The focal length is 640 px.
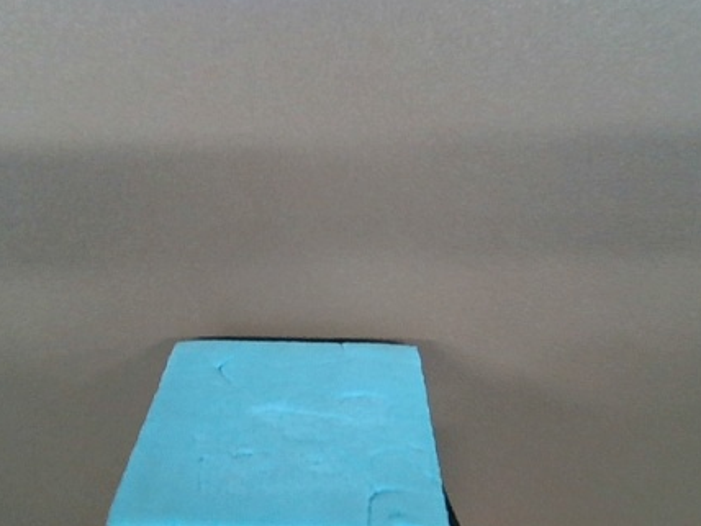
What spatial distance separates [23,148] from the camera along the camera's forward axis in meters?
0.15

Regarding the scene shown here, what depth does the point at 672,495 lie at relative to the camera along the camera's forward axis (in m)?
0.19

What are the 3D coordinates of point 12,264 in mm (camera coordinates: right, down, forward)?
(-87, 0, 161)

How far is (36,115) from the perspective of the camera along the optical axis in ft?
0.49

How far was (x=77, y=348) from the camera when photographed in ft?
0.56

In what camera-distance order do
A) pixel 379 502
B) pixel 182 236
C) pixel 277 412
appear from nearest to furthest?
1. pixel 379 502
2. pixel 277 412
3. pixel 182 236

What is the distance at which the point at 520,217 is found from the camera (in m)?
0.16

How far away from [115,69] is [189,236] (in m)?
0.04

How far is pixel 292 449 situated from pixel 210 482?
0.02m

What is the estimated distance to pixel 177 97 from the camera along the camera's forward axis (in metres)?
0.15

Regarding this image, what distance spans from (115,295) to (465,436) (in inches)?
4.09

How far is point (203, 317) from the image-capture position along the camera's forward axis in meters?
0.17

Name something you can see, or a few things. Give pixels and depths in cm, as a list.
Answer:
- light blue block (279, 494): 11.5 cm

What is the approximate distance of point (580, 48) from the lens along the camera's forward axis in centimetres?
14.6

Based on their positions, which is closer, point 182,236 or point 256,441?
point 256,441

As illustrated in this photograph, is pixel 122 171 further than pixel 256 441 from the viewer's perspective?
Yes

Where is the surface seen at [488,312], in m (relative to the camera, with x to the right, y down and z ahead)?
(0.036, 0.013, 0.167)
